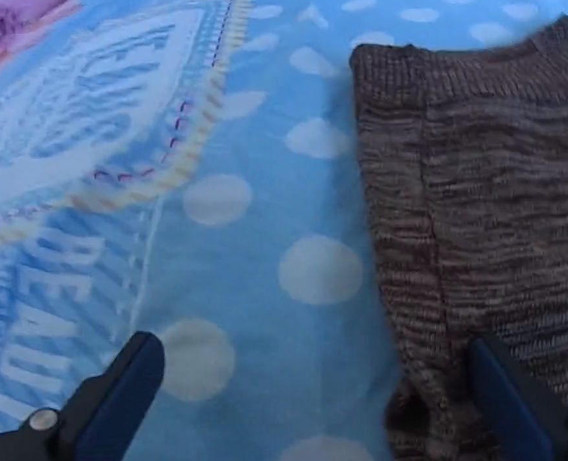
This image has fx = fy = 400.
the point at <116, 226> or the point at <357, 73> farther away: point at <357, 73>
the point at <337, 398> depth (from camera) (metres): 0.111
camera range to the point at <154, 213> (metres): 0.173
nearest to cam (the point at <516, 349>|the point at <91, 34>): point at <516, 349>
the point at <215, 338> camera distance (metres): 0.131
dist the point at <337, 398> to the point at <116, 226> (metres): 0.123
